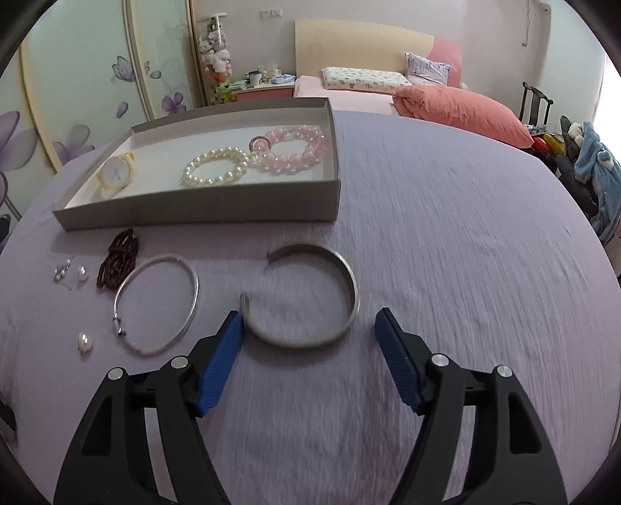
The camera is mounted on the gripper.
1. farther from camera: the spot at 202,131 or the open silver cuff @ 351,279? Answer in a sentence.
The spot at 202,131 is further away.
2. Estimate depth: the yellow watch @ 117,173. I need it in cm. Tell me briefly.
Depth: 19.6 cm.
3. Does the purple-covered counter @ 446,252 sit beyond the 21 cm mark from the camera?
no
4. Now find how far the open silver cuff @ 351,279 is from the purple-covered counter @ 446,252. I need it in cm. Tell me briefly.
7.7 cm
5. How far into the scene is the grey tray @ 202,215, counting from the camera (cm)? Tell me briefly.
Depth: 16.2 cm.
6. How far into the scene is the spot at 448,269, counting from the camera (cm)? Answer in a sentence.
It's roughly 14.2 cm from the lens.
7. What's the depth of the spot at 158,143 in this frame (cm)? Tell me briefly.
Somewhere near 28.1 cm.
8. Is the gap between the camera and the spot at 322,270 smaller than 20 cm?
yes
